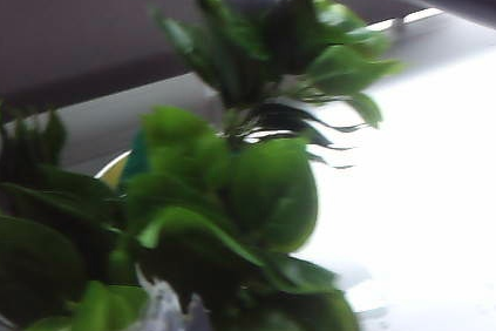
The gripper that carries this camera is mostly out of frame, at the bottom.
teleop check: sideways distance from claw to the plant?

7.6 centimeters left.

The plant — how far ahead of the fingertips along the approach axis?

10.8 centimeters.

